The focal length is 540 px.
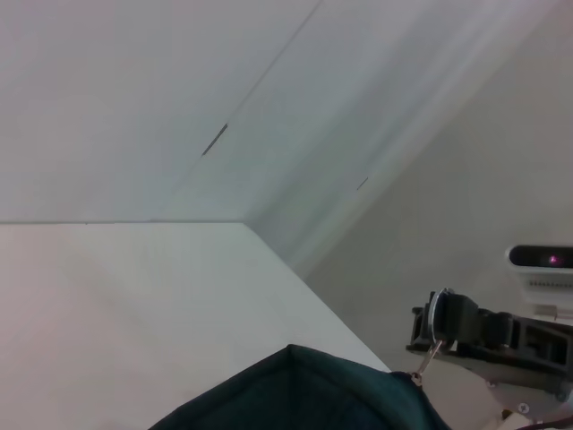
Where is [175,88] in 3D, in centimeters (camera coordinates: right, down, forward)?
(-8.8, -10.9, 46.2)

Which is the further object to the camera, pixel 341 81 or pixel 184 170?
pixel 341 81

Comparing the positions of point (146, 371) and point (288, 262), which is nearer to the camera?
point (146, 371)

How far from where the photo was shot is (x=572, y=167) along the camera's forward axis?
1.397 meters

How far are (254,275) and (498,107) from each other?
967 mm

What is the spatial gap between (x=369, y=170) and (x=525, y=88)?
52.9 cm

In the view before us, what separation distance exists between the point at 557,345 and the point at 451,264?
124.7cm

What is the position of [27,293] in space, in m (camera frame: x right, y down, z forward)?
(-0.186, 0.056, 0.405)

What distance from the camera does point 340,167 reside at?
1007mm

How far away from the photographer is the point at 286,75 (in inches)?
22.97

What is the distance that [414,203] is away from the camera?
1.483 metres

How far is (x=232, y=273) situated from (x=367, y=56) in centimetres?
32.8

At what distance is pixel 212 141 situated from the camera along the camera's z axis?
578 millimetres

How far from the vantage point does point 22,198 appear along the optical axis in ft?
1.419

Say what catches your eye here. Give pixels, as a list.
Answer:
- zip pull ring (431, 313)

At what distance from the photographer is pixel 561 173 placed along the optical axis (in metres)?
1.405

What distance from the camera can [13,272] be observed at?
41.1 centimetres

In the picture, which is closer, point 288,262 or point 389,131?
point 389,131
